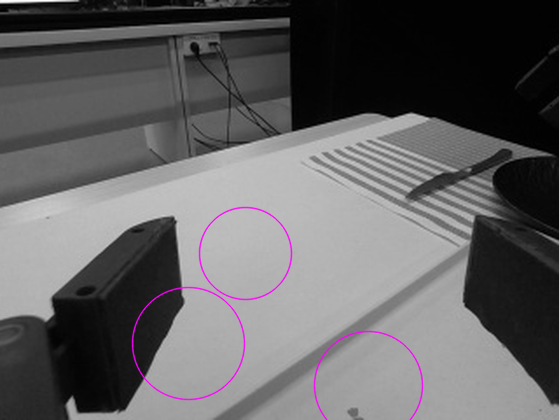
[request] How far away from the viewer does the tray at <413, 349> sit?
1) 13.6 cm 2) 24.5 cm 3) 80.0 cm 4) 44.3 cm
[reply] 2)
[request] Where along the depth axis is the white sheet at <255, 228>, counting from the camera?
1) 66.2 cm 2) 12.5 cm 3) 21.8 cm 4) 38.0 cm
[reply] 4)
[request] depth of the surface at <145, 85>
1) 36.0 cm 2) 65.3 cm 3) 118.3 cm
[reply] 3)
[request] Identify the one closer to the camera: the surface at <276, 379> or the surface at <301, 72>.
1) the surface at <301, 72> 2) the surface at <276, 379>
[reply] 2)
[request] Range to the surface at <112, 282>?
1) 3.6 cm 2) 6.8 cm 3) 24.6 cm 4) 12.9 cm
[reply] 2)
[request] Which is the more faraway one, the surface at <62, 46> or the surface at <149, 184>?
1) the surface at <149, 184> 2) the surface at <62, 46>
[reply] 2)
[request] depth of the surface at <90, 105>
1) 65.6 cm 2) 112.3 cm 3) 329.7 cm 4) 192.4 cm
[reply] 2)
